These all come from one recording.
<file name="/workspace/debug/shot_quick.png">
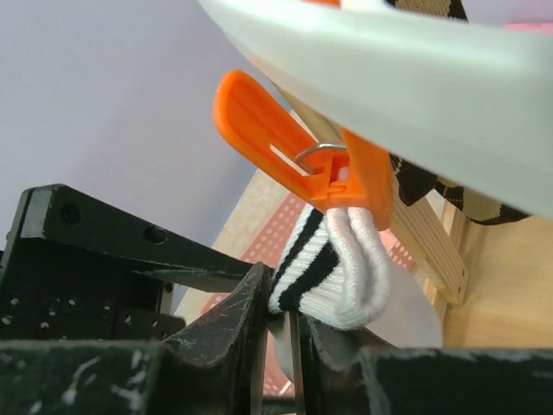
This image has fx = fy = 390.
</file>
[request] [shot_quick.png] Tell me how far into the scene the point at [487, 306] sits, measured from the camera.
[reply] 43.6 centimeters
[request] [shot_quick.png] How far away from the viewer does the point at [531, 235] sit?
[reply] 44.0 centimeters
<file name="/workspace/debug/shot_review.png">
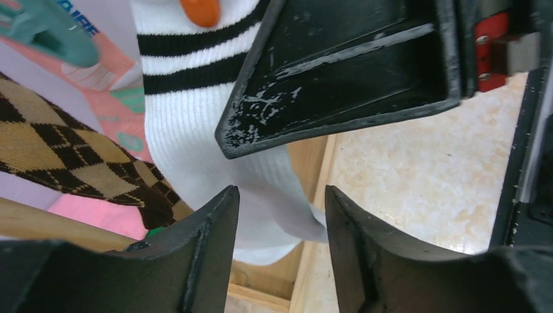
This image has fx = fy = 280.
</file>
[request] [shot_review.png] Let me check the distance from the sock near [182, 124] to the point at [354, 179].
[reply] 40.9 centimeters
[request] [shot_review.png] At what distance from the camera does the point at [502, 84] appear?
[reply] 7.8 centimeters
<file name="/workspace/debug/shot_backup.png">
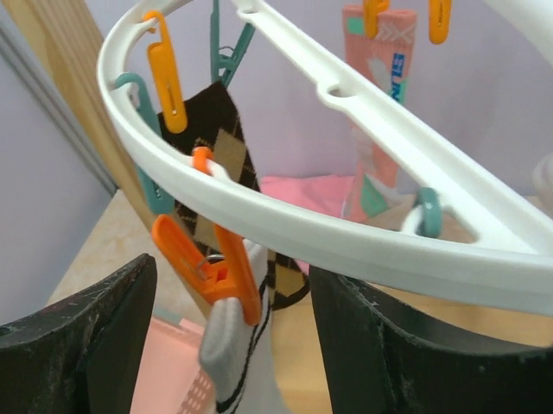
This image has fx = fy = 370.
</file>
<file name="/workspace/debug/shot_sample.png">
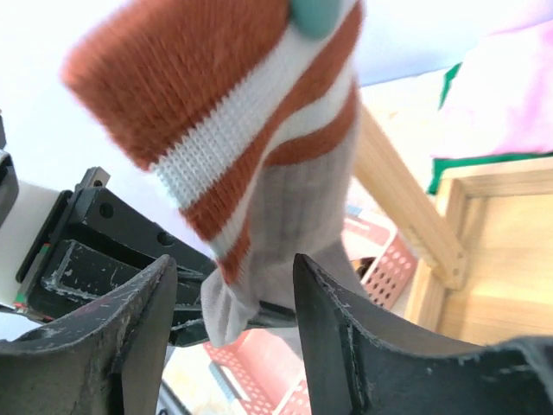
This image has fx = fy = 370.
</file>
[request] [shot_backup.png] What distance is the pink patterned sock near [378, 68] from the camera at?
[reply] 36.2 centimeters
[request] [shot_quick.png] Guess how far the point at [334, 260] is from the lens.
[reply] 10.2 centimeters
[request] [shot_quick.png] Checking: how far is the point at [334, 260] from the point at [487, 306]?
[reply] 41.5 centimeters
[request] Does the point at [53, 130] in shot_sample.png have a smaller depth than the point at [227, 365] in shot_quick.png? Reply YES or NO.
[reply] NO
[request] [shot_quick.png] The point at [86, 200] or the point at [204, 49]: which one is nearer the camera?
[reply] the point at [86, 200]
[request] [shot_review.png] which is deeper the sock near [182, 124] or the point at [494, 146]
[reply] the point at [494, 146]
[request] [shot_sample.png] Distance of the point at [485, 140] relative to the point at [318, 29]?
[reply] 48.9 centimeters
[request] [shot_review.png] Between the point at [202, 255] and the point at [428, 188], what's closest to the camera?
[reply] the point at [202, 255]
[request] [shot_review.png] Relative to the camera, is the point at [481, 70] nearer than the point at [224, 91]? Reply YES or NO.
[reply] YES
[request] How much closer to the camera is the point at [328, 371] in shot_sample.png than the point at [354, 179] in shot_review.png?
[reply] 40.3 centimeters
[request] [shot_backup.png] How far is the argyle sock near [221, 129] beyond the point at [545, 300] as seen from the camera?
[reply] 17.9 centimeters
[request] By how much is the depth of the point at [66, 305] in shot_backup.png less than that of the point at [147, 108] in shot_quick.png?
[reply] 62.1 centimeters
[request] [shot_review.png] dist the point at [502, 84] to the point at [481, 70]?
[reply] 0.7 centimeters
